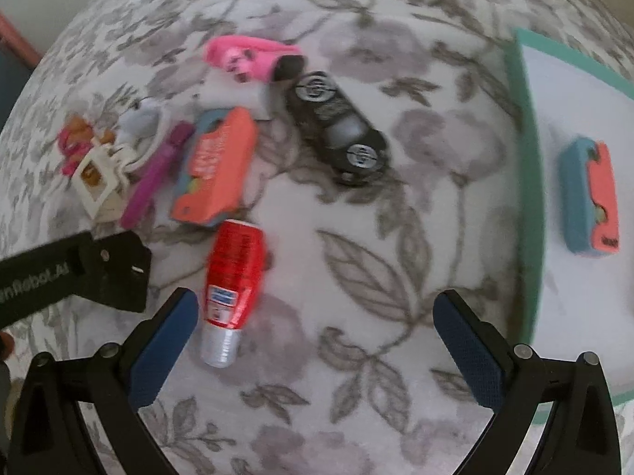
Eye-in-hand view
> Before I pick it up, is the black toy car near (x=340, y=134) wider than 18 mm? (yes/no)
yes
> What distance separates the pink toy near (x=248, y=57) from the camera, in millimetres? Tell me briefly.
The depth is 129 mm.
